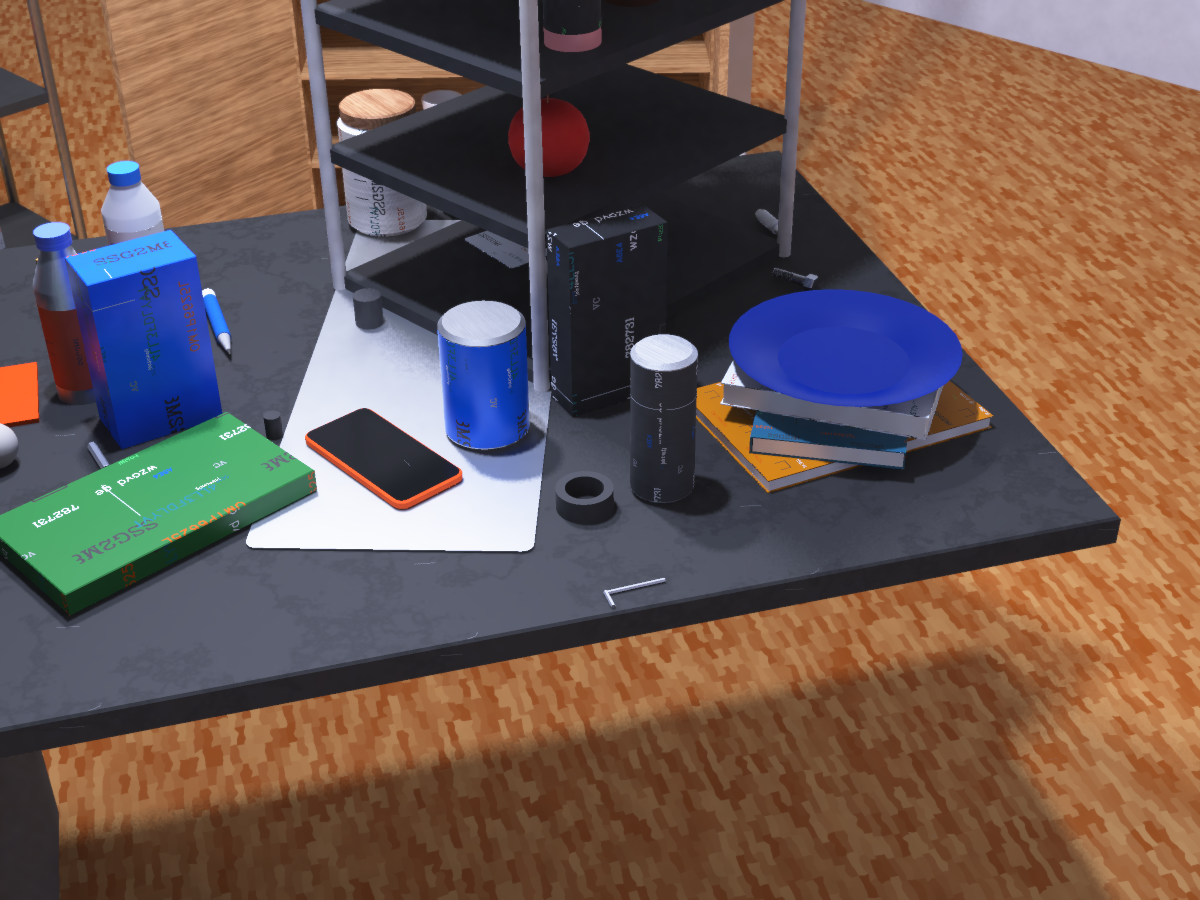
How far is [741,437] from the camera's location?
54.38 inches

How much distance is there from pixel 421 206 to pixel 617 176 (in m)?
0.319

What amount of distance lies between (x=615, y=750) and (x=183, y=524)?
111.0 centimetres

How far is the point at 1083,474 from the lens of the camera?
280.3 cm

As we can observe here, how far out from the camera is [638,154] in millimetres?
1530

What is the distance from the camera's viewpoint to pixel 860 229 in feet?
11.801

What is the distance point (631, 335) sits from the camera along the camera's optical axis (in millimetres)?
1420

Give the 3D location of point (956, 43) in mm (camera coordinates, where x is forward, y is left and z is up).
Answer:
(4562, -1006, 1148)

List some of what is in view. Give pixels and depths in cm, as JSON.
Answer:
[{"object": "can", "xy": [663, 418], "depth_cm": 127.2}]

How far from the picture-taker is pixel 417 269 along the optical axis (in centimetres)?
163.5

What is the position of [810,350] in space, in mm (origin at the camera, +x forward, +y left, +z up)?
(1417, -185, 87)

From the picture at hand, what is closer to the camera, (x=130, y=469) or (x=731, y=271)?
(x=130, y=469)

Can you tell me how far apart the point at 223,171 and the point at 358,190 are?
4.215ft

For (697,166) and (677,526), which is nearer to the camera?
(677,526)

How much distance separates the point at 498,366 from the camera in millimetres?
1339

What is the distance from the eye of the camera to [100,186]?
12.546 feet

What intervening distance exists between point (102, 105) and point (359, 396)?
3.106 m
